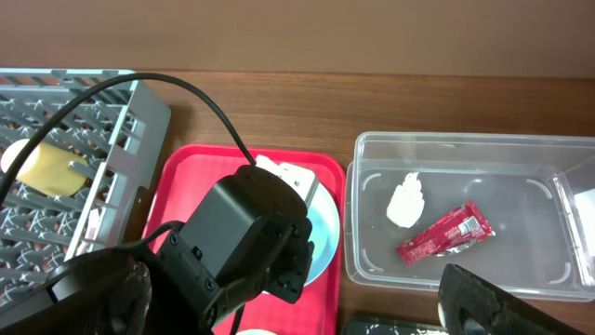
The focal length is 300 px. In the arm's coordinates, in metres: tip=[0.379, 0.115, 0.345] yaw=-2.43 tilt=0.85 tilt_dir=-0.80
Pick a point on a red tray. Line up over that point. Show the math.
Red tray: pixel (307, 317)
Where the gripper would land: (312, 296)
Offset right in the picture: about -0.008 m
Offset up in the picture: about -0.026 m
Picture right, in the arm's axes = (cos(yaw), sin(yaw)) = (cos(-2.43), sin(-2.43)) = (-0.757, -0.653)
Picture up, in the arm's axes = (-sin(yaw), cos(yaw)) = (0.653, -0.757)
Move = offset right * picture right + offset up * picture up = -0.008 * (-0.757, -0.653) + (-0.026) * (0.653, -0.757) = (-0.011, 0.025) m
Goal = tip + move = (0.379, 0.115) + (-0.011, 0.025) = (0.368, 0.140) m
Distance to move = sqrt((-0.011)^2 + 0.025^2) = 0.027 m
Lined up to begin with (within 0.02 m)? 0.027 >= 0.02, so no
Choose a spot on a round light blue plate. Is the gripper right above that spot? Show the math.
Round light blue plate: pixel (323, 213)
Where the gripper would land: (312, 296)
Offset right in the picture: about 0.017 m
Offset up in the picture: about 0.115 m
Picture right, in the arm's axes = (cos(yaw), sin(yaw)) = (cos(-2.43), sin(-2.43)) = (-0.757, -0.653)
Picture up, in the arm's axes = (-sin(yaw), cos(yaw)) = (0.653, -0.757)
Move = offset right * picture right + offset up * picture up = 0.017 * (-0.757, -0.653) + 0.115 * (0.653, -0.757) = (0.062, -0.098) m
Goal = tip + move = (0.379, 0.115) + (0.062, -0.098) = (0.441, 0.017) m
Distance to move = sqrt(0.062^2 + (-0.098)^2) = 0.116 m
Lined up (within 0.02 m)? 0.116 >= 0.02, so no
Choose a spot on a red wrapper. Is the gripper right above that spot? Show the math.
Red wrapper: pixel (461, 227)
Where the gripper would land: (312, 296)
Offset right in the picture: about 0.208 m
Offset up in the picture: about 0.088 m
Picture right, in the arm's axes = (cos(yaw), sin(yaw)) = (cos(-2.43), sin(-2.43)) = (-0.757, -0.653)
Picture up, in the arm's axes = (-sin(yaw), cos(yaw)) = (0.653, -0.757)
Move = offset right * picture right + offset up * picture up = 0.208 * (-0.757, -0.653) + 0.088 * (0.653, -0.757) = (-0.100, -0.202) m
Goal = tip + move = (0.379, 0.115) + (-0.100, -0.202) = (0.279, -0.087) m
Distance to move = sqrt((-0.100)^2 + (-0.202)^2) = 0.225 m
Lined up (within 0.02 m)? 0.225 >= 0.02, so no
